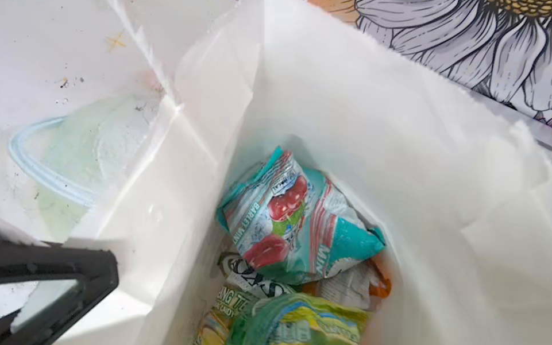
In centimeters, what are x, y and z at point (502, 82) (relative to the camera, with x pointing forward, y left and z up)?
(48.5, -25.6, 9.0)

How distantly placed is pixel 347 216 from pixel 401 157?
7.1 cm

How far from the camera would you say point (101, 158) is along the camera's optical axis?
1.421 feet

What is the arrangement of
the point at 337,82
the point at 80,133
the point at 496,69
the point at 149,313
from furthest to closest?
the point at 496,69, the point at 80,133, the point at 337,82, the point at 149,313

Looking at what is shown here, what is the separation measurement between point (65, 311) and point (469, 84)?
50.9cm

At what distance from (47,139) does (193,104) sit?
34.9cm

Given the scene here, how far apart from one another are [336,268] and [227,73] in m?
0.167

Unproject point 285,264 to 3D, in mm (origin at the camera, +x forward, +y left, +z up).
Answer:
(275, -6, -65)

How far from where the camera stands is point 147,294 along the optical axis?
0.553ft

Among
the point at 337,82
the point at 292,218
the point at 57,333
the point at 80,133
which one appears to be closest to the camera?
the point at 57,333

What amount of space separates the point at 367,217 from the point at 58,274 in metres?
0.211

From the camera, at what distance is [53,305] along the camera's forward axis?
13.3 centimetres

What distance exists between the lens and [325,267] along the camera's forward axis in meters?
0.285

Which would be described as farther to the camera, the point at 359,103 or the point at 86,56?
the point at 86,56

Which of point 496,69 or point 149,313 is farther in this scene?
point 496,69

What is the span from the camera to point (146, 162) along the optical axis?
0.523 feet

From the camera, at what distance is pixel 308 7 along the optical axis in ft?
0.616

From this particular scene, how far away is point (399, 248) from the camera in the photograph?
10.98 inches

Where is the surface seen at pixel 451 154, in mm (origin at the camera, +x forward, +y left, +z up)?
(196, -83, 6)

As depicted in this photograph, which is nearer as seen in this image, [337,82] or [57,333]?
[57,333]

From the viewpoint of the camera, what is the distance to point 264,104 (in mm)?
235

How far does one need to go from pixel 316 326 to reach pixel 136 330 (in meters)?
0.120

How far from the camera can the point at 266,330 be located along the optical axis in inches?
9.49
